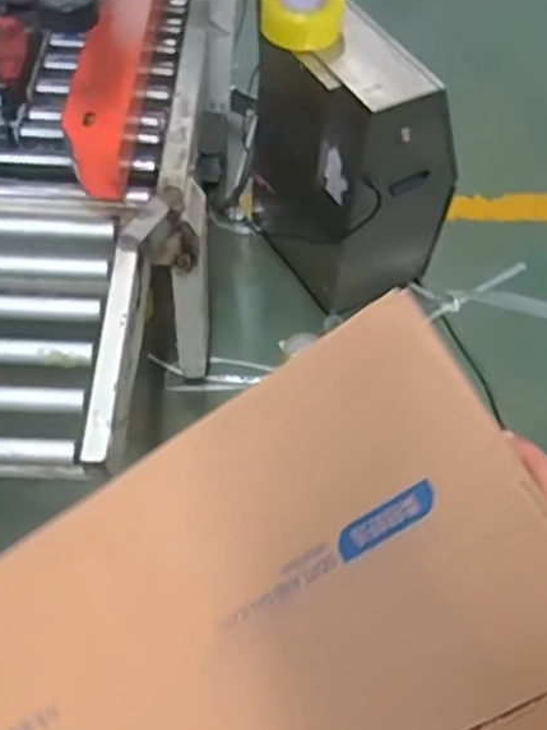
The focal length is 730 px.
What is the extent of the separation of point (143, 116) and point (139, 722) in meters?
1.054

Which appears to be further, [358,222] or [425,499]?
[358,222]

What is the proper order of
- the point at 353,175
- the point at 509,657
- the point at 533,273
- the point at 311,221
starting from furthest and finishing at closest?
the point at 533,273
the point at 311,221
the point at 353,175
the point at 509,657

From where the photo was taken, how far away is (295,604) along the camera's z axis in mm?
322

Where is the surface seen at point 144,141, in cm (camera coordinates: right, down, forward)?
(-20.7, -35.6, 120.1)

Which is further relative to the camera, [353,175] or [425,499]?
[353,175]

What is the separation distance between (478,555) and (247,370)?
1.278 meters

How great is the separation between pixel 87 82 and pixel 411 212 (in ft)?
2.546

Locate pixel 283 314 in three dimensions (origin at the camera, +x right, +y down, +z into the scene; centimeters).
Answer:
(2.3, -11.2, 169.0)

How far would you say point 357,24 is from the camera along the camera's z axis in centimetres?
136.2

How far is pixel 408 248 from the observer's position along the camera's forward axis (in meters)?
1.729

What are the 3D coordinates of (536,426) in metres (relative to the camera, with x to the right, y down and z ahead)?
(0.584, 0.141, 1.635)

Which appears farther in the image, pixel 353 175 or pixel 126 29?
pixel 353 175

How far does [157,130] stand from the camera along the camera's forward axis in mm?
1209

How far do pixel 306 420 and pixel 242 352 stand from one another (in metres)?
1.339

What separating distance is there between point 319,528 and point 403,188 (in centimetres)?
126.5

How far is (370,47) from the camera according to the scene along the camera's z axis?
134.2 cm

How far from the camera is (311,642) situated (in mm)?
318

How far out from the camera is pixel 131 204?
3.653 feet

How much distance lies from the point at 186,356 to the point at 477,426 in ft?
3.790

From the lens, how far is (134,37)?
1248mm

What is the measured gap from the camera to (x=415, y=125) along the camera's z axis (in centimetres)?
134.8

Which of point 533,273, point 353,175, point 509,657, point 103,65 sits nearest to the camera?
point 509,657
